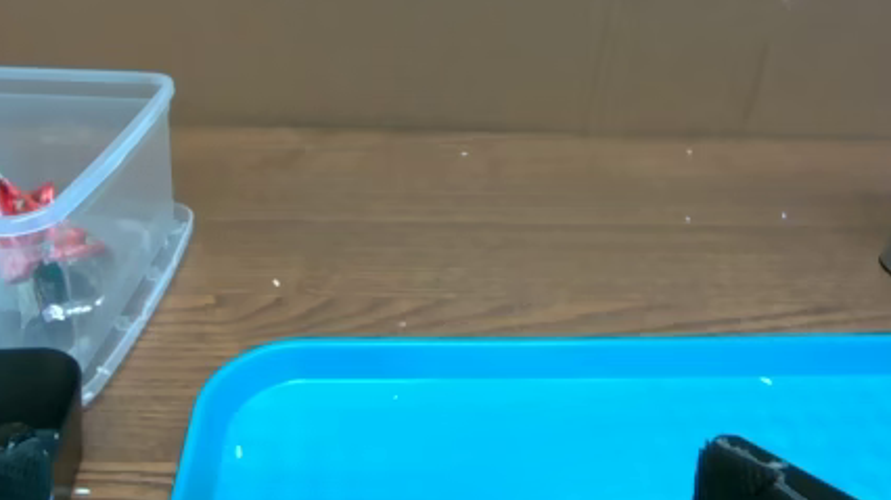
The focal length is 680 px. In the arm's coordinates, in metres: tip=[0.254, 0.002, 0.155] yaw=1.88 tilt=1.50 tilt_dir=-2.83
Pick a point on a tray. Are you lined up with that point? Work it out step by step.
Tray: pixel (410, 467)
Going straight down, the gripper lands: below the image
Gap right in the image ≈ 0.021 m
Gap up in the image ≈ 0.136 m
Image right, in the arm's axes = (cos(yaw), sin(yaw)) = (cos(1.88), sin(1.88)) = (-0.304, 0.953)
Image up, in the arm's axes = (-sin(yaw), cos(yaw)) = (-0.953, -0.304)
Move = gap right × image right + gap up × image up = 0.021 × (-0.304, 0.953) + 0.136 × (-0.953, -0.304) = (-0.136, -0.021) m
New position = tip + move = (0.254, 0.002) + (-0.136, -0.021) = (0.118, -0.019) m
Distance to move = √((-0.136)² + (-0.021)²) = 0.138 m
Lined up (within 0.02 m)? 0.138 ≥ 0.02, so no
